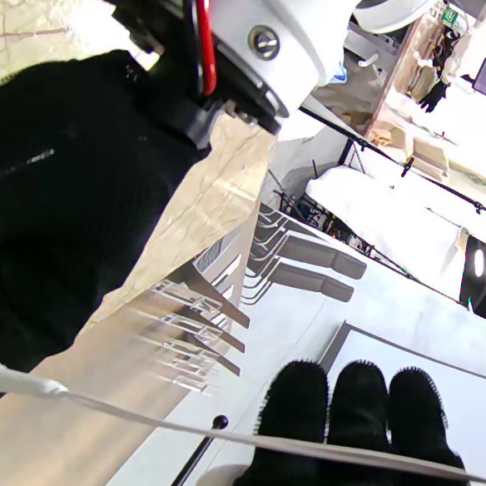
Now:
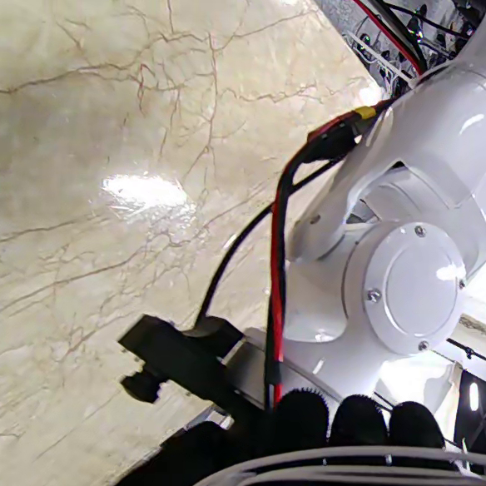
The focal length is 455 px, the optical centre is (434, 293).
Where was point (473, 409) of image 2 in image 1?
[478, 274]
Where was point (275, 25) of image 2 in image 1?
out of view
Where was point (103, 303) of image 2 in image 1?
hidden
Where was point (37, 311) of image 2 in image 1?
out of view
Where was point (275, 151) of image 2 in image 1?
out of view
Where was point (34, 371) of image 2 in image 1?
hidden
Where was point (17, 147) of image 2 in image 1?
out of view
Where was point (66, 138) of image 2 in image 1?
out of view
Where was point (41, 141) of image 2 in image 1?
out of view
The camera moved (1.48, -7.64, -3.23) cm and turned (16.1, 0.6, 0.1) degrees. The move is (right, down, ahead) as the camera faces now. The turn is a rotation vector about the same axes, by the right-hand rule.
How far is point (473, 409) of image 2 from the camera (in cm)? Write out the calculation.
Same point in image 1: (478, 274)
Lens distortion: small
Without the rotation = (478, 274) rotated by (-16.1, -0.6, -0.1) degrees = (474, 404)
Parallax in y = 404 - 409 = -5 px, too small to triangulate
Depth by eye: about 574.2 cm
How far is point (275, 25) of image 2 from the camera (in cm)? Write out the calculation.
Same point in image 1: out of view, so can't triangulate
Depth by eye: about 46.5 cm
